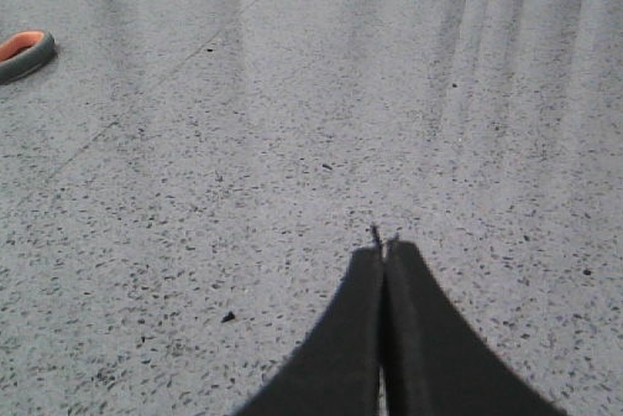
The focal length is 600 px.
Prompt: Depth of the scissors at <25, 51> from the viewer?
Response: 0.421 meters, roughly.

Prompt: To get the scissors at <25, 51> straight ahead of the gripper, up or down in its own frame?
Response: You'd move down.

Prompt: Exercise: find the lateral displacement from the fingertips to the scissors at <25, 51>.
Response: Roughly 0.246 meters left for the scissors at <25, 51>.

